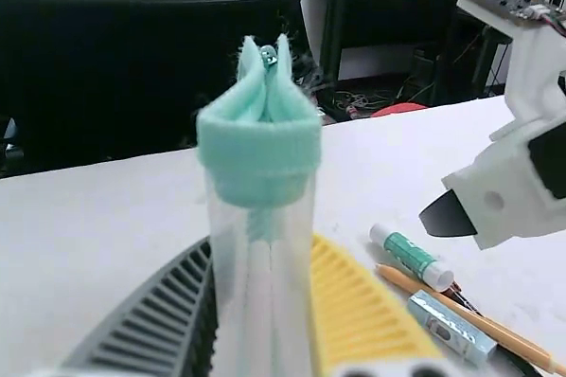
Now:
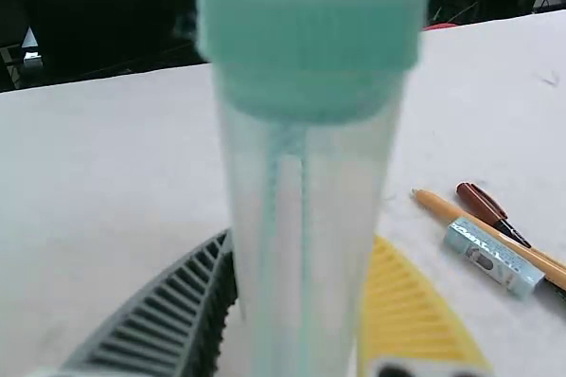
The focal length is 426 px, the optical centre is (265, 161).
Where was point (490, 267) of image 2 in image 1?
[448, 337]
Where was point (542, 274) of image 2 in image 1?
[494, 342]
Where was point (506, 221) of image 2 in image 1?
[460, 293]
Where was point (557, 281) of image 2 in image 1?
[509, 346]
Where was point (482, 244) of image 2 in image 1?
[439, 316]
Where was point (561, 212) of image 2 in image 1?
[510, 283]
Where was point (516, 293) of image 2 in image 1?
[472, 361]
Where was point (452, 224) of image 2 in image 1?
[412, 297]
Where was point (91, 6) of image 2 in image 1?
[77, 96]
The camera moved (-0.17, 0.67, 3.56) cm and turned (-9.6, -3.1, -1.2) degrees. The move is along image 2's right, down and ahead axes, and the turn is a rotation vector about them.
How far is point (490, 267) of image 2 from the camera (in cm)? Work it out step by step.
In image 1: (448, 337)
Lens distortion: small
Without the rotation = (448, 337) rotated by (9.6, 3.1, 1.2) degrees = (462, 265)
Parallax in x = 462 - 490 = -28 px
Pixels from centre = 462 - 265 = 197 px
Depth = (focal length * move right - pixels from centre * move ahead) / parallax = (426 * (-0.17) - 197 * 3.56) / (-28) = (-72.42 - 701.32) / (-28) = -773.74 / (-28) = 27.6 cm
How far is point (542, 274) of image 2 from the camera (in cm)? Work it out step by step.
In image 1: (494, 342)
Lens distortion: small
Without the rotation = (494, 342) rotated by (9.6, 3.1, 1.2) degrees = (508, 271)
Parallax in x = 508 - 542 = -34 px
Pixels from centre = 508 - 265 = 243 px
Depth = (focal length * move right - pixels from centre * move ahead) / parallax = (426 * (-0.17) - 243 * 3.56) / (-34) = (-72.42 - 865.08) / (-34) = -937.5 / (-34) = 27.6 cm
